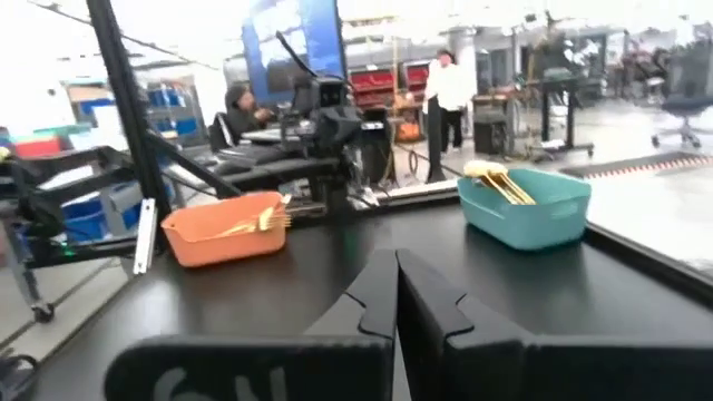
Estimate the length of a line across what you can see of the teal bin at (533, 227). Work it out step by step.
True size: about 18.5 cm
Edges: (462, 209), (586, 209)
Size in the image = 586 - 462 = 124 px
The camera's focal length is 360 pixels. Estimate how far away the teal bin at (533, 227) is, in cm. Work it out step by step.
Distance from the camera = focal length * true size / size in the image = 360 * 18.5 / 124 = 53.7 cm
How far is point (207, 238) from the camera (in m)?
0.587
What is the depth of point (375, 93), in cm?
374.4
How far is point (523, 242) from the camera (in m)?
0.524
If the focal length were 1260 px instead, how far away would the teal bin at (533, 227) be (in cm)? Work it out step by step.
Distance from the camera = focal length * true size / size in the image = 1260 * 18.5 / 124 = 188.0 cm
